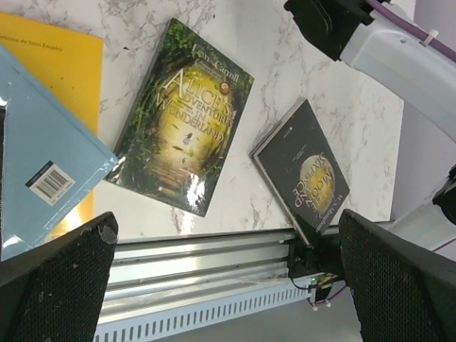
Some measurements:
- If the green leafy-cover book at pixel (173, 146) and the yellow book at pixel (61, 57) are sorted by x with reverse=False, which ends up last, the green leafy-cover book at pixel (173, 146) or the yellow book at pixel (61, 57)?
= the green leafy-cover book
- Panning which way, right or left, would be a mistake if you want the yellow book at pixel (61, 57) centred in the shot?
= right
